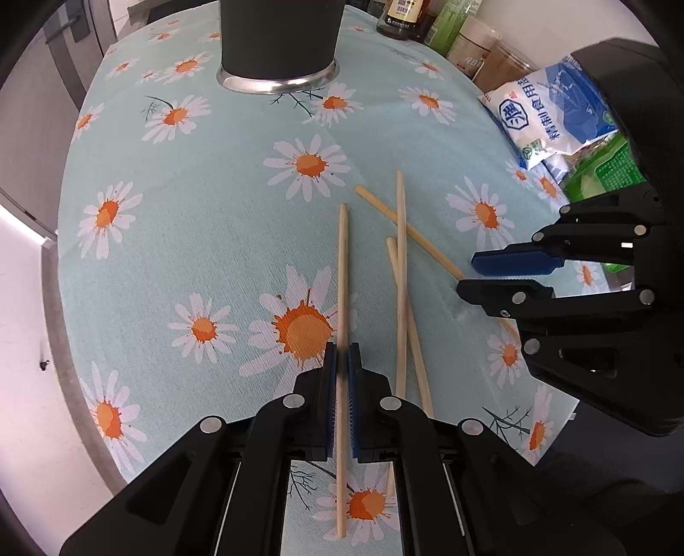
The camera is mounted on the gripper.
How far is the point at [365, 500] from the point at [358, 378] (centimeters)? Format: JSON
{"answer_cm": 8.4}
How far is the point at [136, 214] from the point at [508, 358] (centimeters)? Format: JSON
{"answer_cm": 26.2}
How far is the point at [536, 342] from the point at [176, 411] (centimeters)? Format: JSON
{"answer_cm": 16.9}
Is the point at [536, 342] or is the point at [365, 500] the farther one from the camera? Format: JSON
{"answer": "point at [365, 500]"}
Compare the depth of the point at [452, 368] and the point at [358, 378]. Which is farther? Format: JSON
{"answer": "point at [452, 368]"}
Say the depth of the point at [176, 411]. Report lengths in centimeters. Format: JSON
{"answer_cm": 10.6}
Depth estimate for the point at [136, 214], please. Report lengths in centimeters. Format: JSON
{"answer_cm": 12.7}
